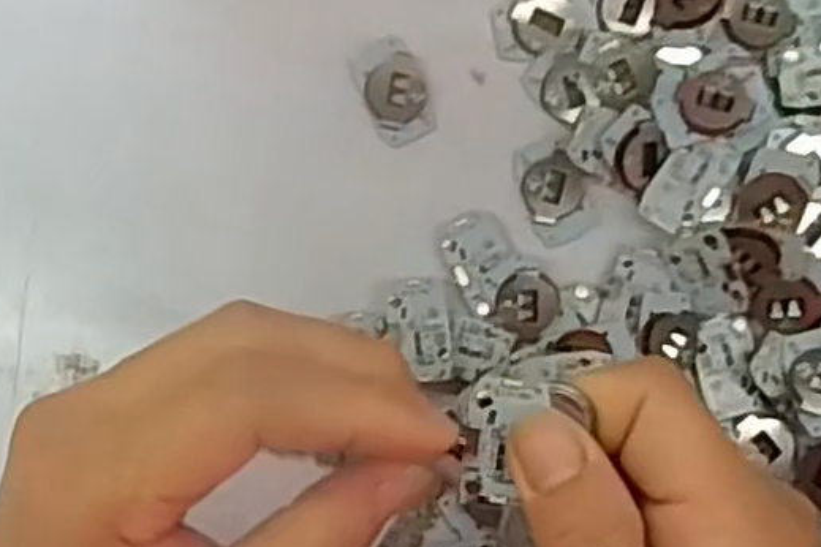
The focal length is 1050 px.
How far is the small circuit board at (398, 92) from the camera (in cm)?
31.0
